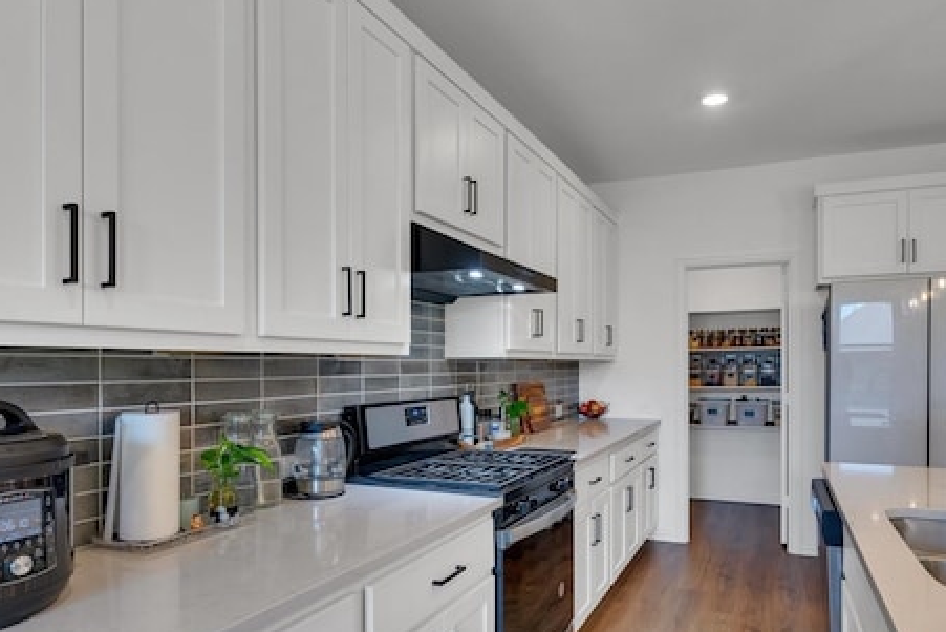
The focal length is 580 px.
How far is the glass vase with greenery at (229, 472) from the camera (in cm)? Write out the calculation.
Edge pixels: (224, 436), (224, 521)
Actual size ≈ 21.1 cm
Apparent size = 521 - 436 = 85 px
Depth = focal length * actual size / apparent size = 580 * 21.1 / 85 = 144.0 cm
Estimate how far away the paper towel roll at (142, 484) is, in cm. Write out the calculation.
Edge pixels: (152, 407), (138, 544)
Actual size ≈ 29.6 cm
Apparent size = sqrt((152 - 138)^2 + (544 - 407)^2) = 138 px
Depth = focal length * actual size / apparent size = 580 * 29.6 / 138 = 124.4 cm
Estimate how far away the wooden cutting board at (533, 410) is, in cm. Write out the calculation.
Edge pixels: (530, 382), (538, 431)
Actual size ≈ 30.9 cm
Apparent size = sqrt((538 - 530)^2 + (431 - 382)^2) = 50 px
Depth = focal length * actual size / apparent size = 580 * 30.9 / 50 = 358.4 cm
